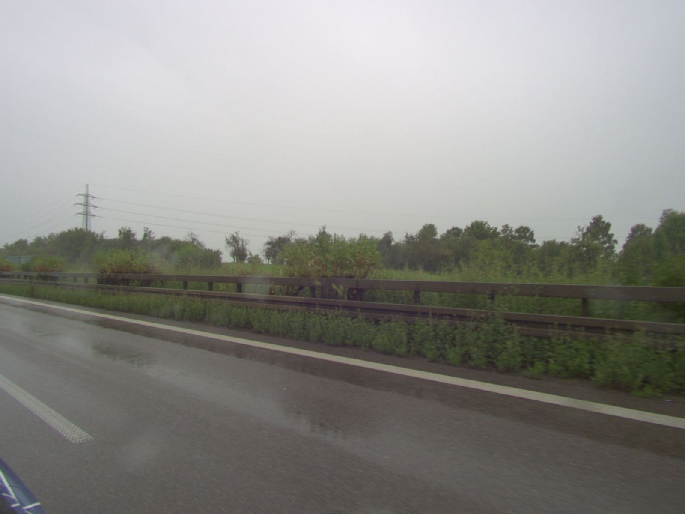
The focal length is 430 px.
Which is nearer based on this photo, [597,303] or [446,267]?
[597,303]

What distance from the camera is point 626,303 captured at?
610cm

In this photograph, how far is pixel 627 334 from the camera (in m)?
5.24

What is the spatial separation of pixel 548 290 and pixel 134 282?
13.4 meters

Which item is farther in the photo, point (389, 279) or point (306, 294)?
point (306, 294)

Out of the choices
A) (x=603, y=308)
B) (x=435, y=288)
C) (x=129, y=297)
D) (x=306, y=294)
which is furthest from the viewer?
(x=129, y=297)

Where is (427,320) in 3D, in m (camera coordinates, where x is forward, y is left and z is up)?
(7.00, -1.39, -1.01)

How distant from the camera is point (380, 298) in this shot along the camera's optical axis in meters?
8.55

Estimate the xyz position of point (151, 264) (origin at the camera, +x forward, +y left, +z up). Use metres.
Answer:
(14.65, 6.59, -0.23)

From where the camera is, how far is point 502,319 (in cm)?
613

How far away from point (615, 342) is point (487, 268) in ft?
7.54

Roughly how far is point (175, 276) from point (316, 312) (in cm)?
712

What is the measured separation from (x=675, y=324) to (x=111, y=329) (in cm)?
1503

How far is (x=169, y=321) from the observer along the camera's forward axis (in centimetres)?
1157

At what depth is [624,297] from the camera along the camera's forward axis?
5.59 m

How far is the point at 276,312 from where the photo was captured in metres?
9.36

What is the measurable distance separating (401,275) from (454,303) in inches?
62.6

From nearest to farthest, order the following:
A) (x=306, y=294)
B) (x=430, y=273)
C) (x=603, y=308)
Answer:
(x=603, y=308)
(x=430, y=273)
(x=306, y=294)

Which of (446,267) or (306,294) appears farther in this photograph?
(306,294)

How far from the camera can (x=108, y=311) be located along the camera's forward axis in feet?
46.6

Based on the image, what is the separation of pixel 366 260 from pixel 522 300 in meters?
3.09

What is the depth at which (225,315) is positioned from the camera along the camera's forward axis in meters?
10.3

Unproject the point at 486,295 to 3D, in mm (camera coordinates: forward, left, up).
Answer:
(7230, -2433, -632)
